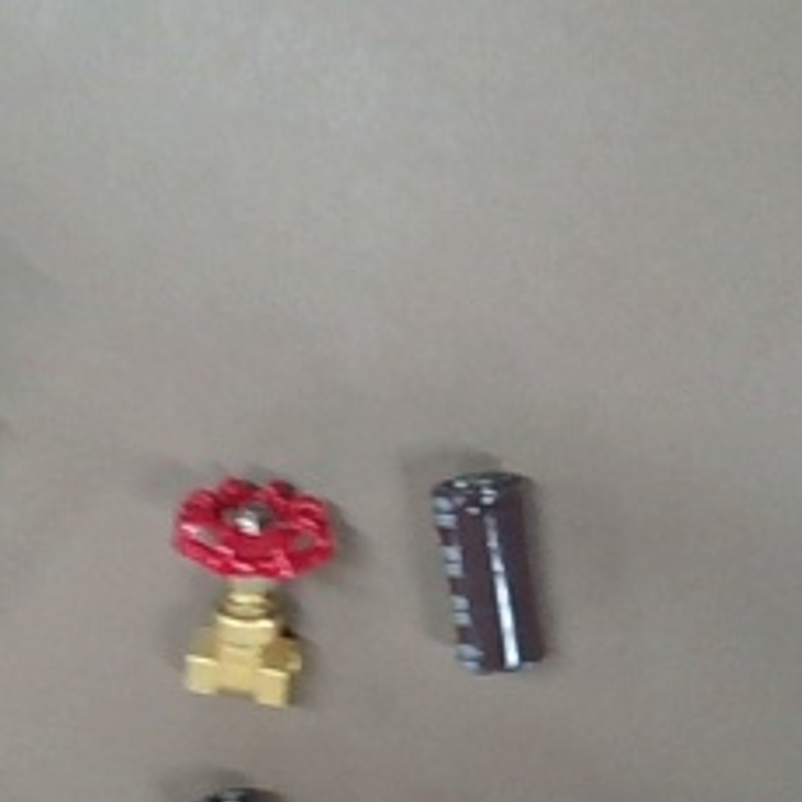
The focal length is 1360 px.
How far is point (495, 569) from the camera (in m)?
0.43
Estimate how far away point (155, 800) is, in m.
0.49
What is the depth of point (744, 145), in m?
0.42
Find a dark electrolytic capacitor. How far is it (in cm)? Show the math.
Pixel: (485, 502)
Opposite edges: (477, 473), (498, 672)
Size in the image = sqrt((498 - 477)^2 + (672 - 473)^2) = 200 px
True size: about 6.4 cm
Distance = focal length * true size / size in the image = 1360 * 6.4 / 200 = 43.5 cm
